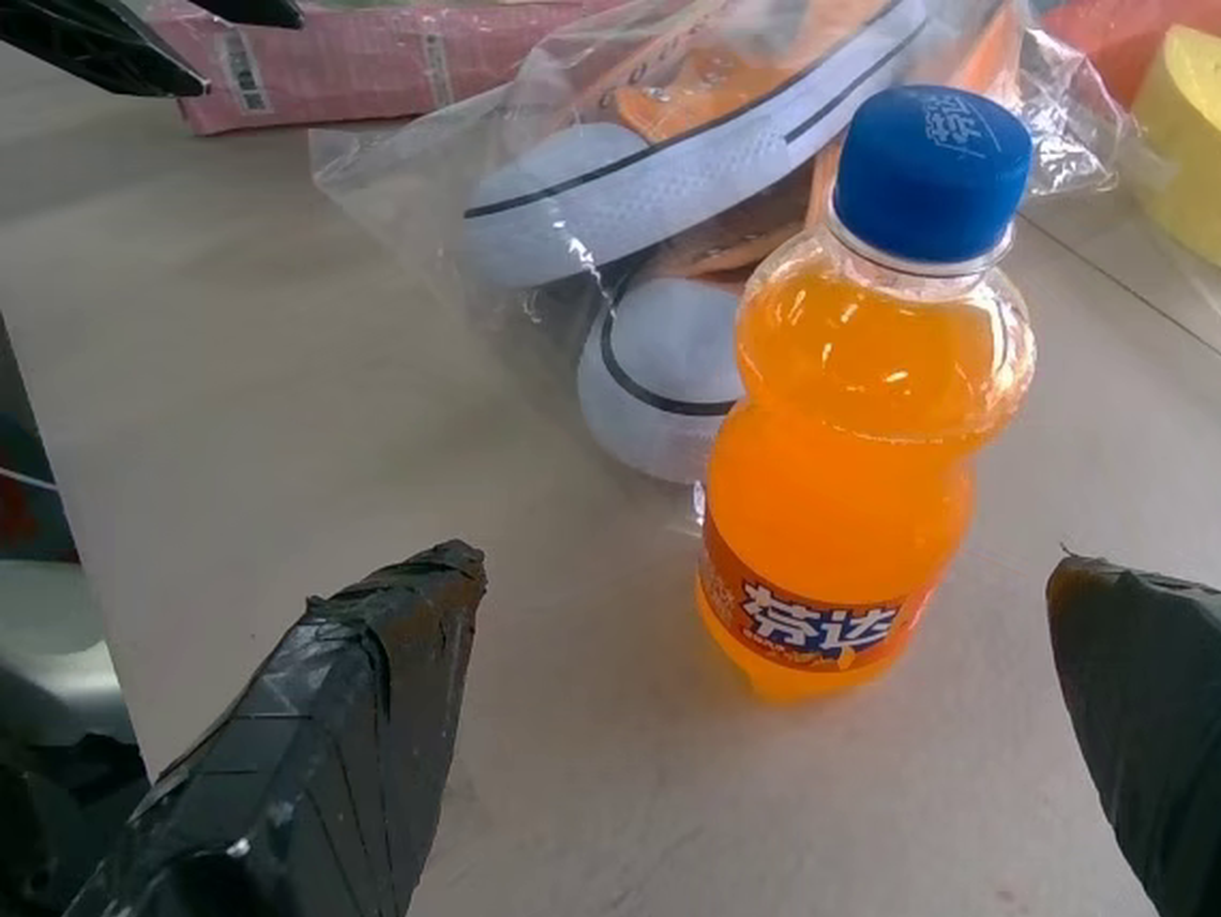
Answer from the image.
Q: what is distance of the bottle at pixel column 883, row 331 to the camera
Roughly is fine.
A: 13 cm or so.
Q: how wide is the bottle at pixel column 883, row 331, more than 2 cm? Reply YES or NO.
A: YES
